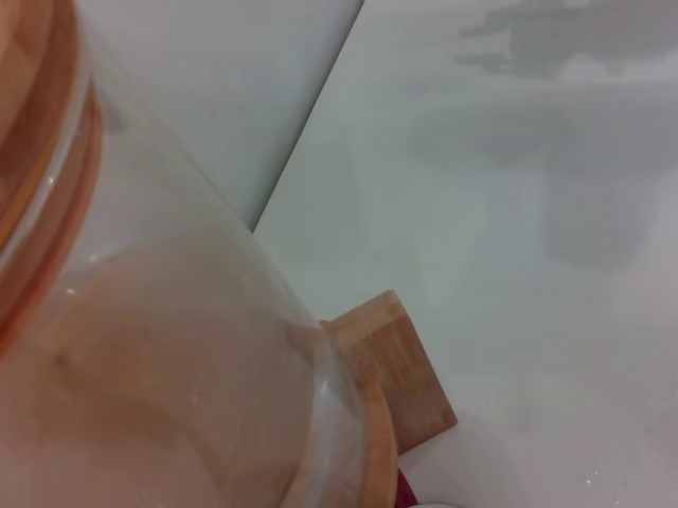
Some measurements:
> Which of the stand post @ [394, 370] and the point at [175, 49] is at the greater distance from the camera?
the point at [175, 49]
> Which of the point at [380, 41] and the point at [372, 258] is at the greater distance from the camera?
the point at [380, 41]
> Which of the point at [488, 202] and the point at [384, 453] is at the greater distance from the camera?
the point at [488, 202]
> depth of the point at [567, 251]
378 millimeters
